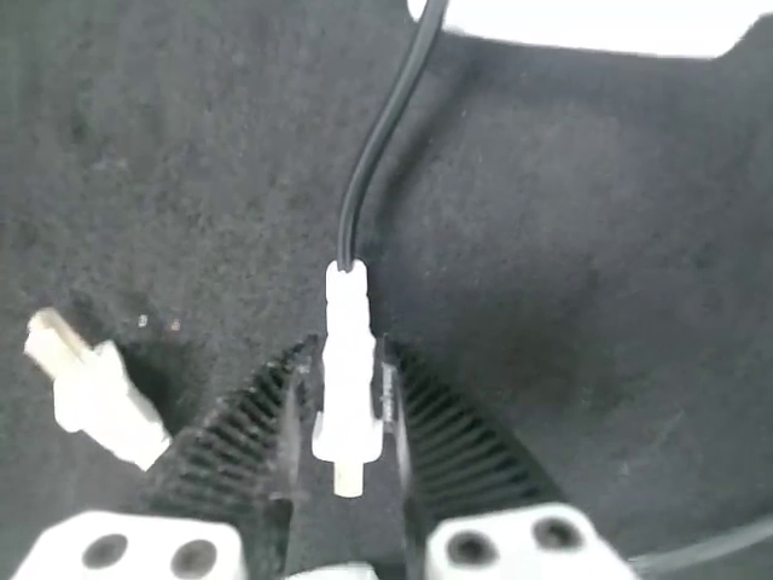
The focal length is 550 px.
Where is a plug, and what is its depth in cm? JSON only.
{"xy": [348, 308], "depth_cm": 11.2}
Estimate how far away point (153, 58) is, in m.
0.101
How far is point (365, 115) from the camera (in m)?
0.104
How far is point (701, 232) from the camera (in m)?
0.112
